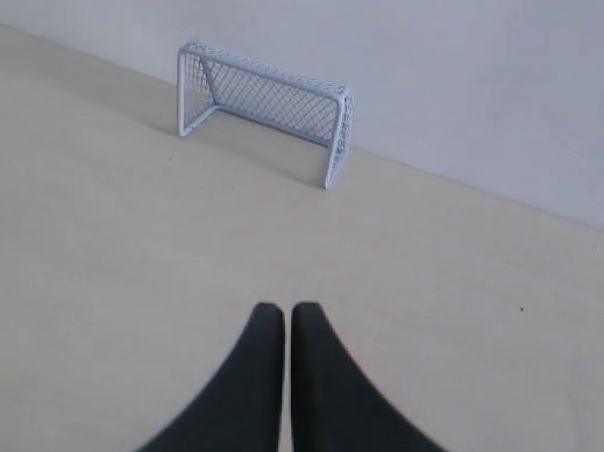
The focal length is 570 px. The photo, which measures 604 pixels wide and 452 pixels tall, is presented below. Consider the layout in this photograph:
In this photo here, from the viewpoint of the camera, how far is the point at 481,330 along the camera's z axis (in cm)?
54.2

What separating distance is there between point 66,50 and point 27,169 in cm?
27.5

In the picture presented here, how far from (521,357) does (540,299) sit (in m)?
0.082

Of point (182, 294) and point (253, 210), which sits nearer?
point (182, 294)

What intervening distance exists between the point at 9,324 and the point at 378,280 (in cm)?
33.0

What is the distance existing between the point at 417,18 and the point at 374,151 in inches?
7.18

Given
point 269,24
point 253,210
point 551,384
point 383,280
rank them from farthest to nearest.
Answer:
1. point 269,24
2. point 253,210
3. point 383,280
4. point 551,384

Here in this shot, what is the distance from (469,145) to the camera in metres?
0.666

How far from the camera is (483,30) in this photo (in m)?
0.577

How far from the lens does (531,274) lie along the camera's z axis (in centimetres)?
60.5

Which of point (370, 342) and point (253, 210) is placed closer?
point (370, 342)

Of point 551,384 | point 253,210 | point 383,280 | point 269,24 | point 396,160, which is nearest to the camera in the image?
point 551,384

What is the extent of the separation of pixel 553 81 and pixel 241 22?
14.03 inches

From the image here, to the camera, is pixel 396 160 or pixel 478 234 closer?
pixel 478 234

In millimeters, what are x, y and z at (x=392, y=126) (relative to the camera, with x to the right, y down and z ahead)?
(110, -121, 689)

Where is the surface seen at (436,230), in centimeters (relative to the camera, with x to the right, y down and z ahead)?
(14.9, 0.5, 63.6)

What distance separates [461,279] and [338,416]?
0.535 metres

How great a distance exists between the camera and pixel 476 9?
22.28 inches

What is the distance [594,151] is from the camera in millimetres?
614

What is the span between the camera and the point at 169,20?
2.361 ft

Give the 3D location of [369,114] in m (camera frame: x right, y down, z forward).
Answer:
(0.082, -0.136, 0.691)

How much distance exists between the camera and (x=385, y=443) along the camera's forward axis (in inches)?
2.77

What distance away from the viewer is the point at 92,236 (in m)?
0.562
